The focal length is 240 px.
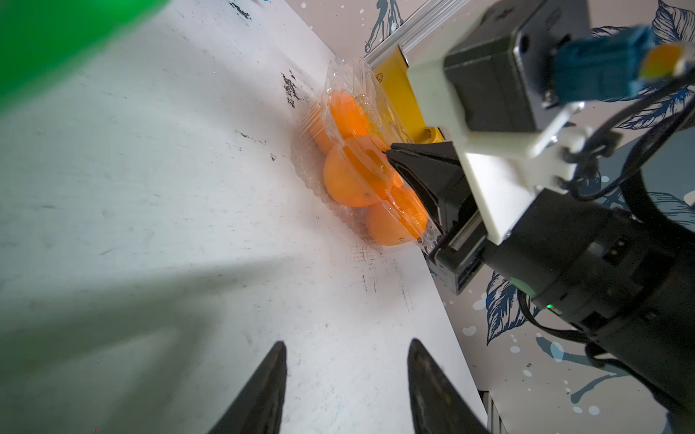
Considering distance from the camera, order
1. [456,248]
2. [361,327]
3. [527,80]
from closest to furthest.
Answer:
[527,80] < [456,248] < [361,327]

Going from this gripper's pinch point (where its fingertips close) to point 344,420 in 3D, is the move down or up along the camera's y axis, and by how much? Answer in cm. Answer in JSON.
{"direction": "down", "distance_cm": 8.3}

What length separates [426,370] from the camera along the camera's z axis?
0.250 feet

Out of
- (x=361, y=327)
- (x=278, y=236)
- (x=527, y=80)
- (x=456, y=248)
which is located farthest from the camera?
(x=361, y=327)

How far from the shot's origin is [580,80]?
0.223ft

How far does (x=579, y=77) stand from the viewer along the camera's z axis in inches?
2.67

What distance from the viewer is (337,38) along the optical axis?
553mm

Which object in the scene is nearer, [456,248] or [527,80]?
[527,80]

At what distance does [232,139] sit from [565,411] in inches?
24.53

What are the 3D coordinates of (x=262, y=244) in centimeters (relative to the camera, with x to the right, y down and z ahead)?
(-5.7, 2.1, 16.7)

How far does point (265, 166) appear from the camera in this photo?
0.666 ft

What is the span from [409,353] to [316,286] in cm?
11.6

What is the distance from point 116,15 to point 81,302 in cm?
15.8

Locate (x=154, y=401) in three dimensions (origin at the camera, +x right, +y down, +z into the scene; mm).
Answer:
(-75, 69, 96)

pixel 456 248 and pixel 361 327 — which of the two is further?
pixel 361 327

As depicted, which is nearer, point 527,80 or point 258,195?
point 527,80

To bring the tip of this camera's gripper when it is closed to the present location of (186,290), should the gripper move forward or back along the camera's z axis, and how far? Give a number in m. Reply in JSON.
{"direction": "forward", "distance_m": 0.024}

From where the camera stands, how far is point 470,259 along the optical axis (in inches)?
5.10

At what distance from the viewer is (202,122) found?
0.166 meters

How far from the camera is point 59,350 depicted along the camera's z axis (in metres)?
0.081

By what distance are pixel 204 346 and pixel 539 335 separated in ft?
1.745

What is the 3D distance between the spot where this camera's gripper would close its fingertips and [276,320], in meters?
0.075

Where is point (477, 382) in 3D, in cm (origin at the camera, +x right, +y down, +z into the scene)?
(26.0, 31.6, 48.4)

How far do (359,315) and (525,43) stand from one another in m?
0.213

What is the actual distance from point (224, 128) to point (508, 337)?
0.552 meters

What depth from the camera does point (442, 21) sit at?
1.828ft

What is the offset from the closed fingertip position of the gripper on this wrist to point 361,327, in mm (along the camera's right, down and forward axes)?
(14, 48, 128)
